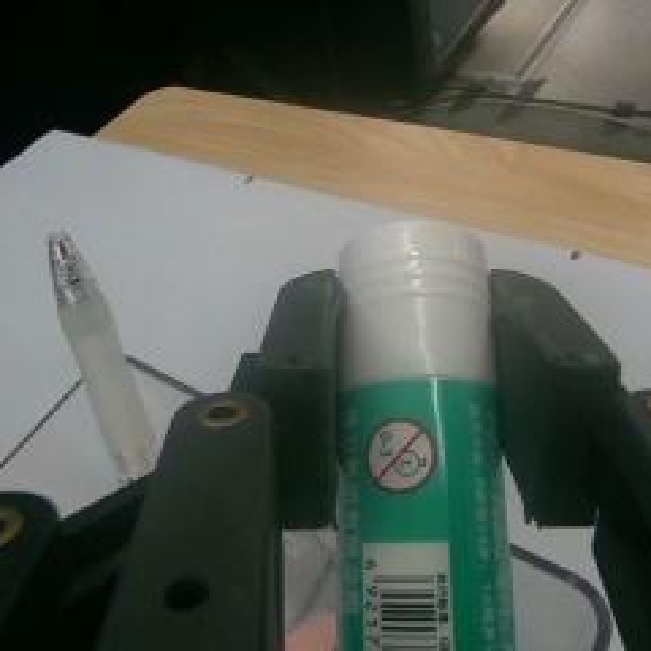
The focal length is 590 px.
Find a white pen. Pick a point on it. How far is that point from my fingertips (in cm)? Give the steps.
Where the fingertips would meet: pixel (417, 359), depth ~ 11.2 cm
White pen: pixel (82, 305), depth ~ 13.6 cm
Forward = object depth - fingertip depth = 13.6 - 11.2 = 2.4 cm
Right of the fingertips ~ -7.5 cm
Down from the fingertips ~ -1.1 cm
Total distance = sqrt(forward**2 + right**2 + down**2) = sqrt(2.4**2 + (-7.5)**2 + (-1.1)**2) = 8.0 cm
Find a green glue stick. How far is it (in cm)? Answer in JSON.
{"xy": [416, 451], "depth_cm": 8.4}
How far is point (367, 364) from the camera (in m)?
0.09
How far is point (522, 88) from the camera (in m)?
1.62
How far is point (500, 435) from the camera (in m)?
0.09
